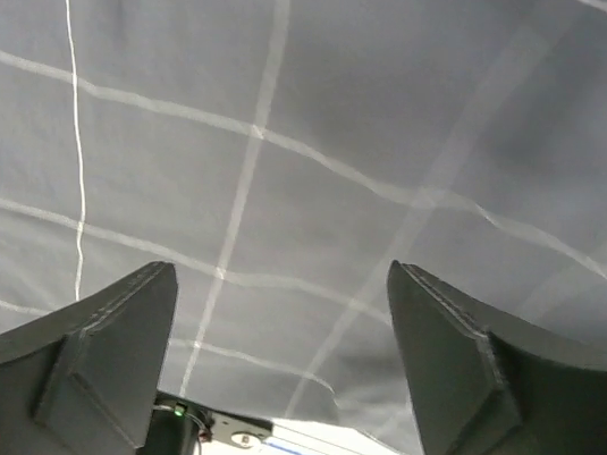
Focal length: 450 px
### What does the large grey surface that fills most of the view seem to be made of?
It seems to be made of fabric.

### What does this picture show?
A close-up of grey cloth with a pattern of pale crossing lines, with two dark gripper fingers at the bottom and a bit of electronic-looking equipment at the lower edge.

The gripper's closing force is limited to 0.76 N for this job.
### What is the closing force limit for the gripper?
The closing force limit is 0.76 N.

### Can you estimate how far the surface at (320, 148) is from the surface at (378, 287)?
0.105 m

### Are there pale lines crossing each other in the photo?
Yes, pale lines cross each other in the photo.

